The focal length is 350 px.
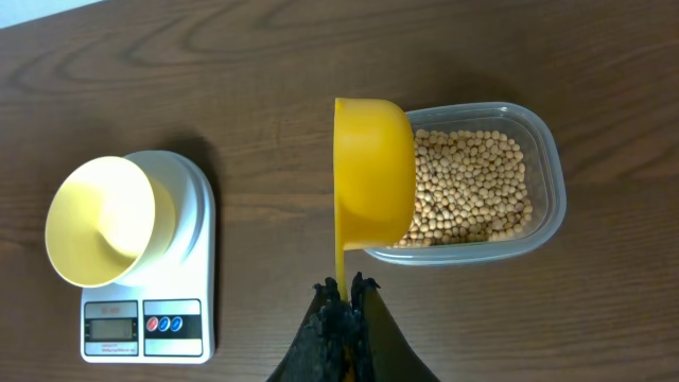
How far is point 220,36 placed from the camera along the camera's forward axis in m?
0.43

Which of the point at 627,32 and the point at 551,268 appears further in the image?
the point at 627,32

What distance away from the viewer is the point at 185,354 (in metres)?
0.34

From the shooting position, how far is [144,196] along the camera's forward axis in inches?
13.72

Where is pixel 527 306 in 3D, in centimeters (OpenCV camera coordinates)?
(16.4, 10.0, 29.2)

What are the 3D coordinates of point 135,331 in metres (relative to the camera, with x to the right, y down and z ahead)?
(-0.206, 0.146, 0.349)

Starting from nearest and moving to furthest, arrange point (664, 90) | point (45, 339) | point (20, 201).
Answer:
point (664, 90), point (45, 339), point (20, 201)

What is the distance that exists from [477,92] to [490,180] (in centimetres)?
10.8

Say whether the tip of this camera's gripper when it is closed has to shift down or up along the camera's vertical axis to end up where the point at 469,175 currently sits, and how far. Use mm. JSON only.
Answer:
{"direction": "up", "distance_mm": 46}

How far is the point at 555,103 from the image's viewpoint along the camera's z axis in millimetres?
324

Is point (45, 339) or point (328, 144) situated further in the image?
point (45, 339)

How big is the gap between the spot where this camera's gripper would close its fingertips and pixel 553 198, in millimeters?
212

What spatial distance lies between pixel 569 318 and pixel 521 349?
4.7cm

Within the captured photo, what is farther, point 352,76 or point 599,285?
point 352,76

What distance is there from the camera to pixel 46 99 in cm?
47.9

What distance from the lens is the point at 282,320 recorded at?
33.6cm

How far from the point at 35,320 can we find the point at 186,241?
9.34 inches

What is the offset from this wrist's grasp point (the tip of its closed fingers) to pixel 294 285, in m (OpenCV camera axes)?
(-0.041, 0.061, 0.247)

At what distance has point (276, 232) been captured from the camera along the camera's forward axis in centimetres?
35.8

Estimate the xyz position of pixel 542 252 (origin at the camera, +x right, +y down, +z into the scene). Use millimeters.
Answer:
(180, 55, 299)

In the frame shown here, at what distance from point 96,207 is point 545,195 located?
0.41 meters

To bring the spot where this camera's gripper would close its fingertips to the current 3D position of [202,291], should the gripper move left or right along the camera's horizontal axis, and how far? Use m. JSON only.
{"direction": "left", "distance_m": 0.132}

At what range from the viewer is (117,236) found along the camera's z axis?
1.139 ft

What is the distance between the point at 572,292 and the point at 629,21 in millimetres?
262

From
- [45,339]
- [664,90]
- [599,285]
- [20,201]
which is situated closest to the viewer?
[599,285]

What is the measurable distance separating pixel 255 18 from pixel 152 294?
0.34 m

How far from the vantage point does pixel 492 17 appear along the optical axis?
357 mm
